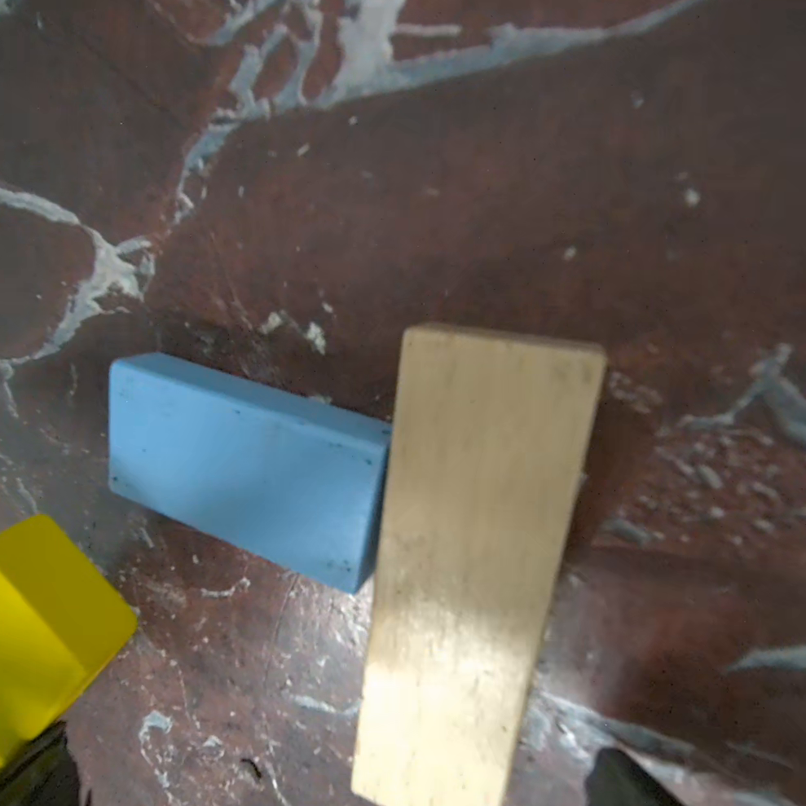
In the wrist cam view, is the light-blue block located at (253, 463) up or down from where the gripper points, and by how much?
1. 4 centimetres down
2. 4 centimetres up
2
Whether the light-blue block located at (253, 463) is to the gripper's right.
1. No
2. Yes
1
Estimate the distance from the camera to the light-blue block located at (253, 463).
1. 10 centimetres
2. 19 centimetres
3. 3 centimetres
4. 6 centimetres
1
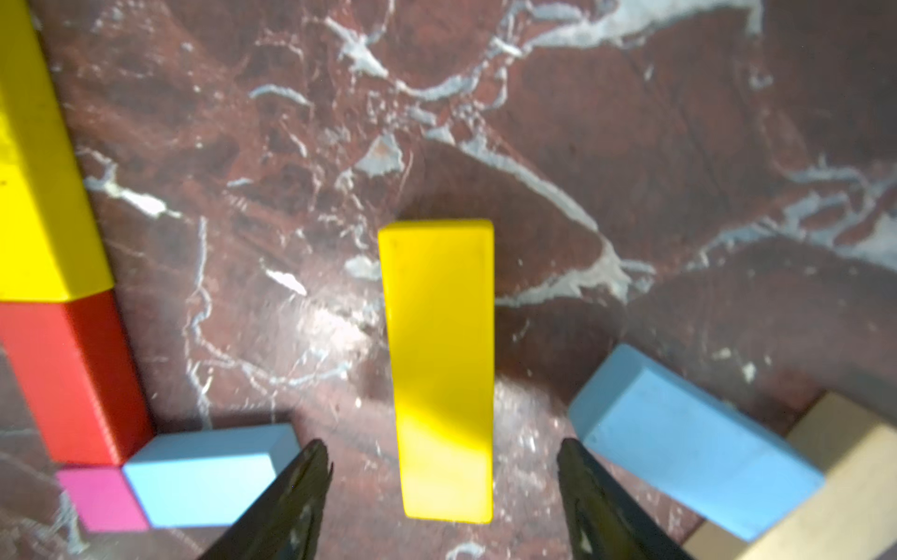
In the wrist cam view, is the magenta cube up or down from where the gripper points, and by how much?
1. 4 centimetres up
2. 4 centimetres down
2
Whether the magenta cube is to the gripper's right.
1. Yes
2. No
2
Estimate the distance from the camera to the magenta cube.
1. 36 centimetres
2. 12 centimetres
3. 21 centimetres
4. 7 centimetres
2
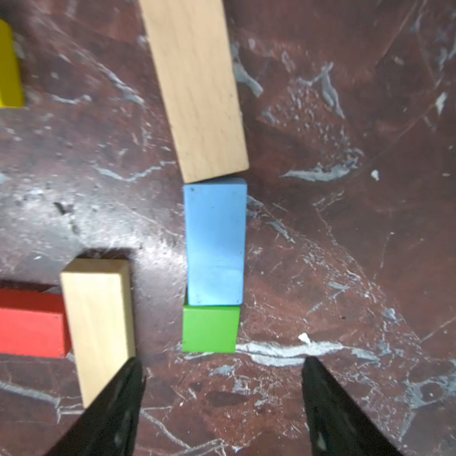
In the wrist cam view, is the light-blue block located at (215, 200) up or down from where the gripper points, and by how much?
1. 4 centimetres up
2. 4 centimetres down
1
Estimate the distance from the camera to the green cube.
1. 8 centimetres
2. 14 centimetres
2
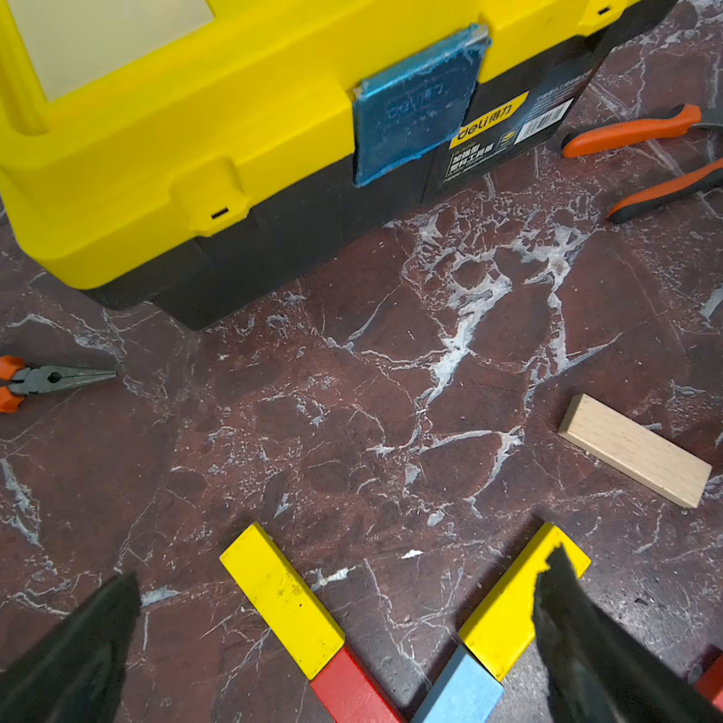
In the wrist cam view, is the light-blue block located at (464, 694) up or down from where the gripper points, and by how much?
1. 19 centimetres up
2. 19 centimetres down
2
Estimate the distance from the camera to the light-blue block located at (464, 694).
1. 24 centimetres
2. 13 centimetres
1
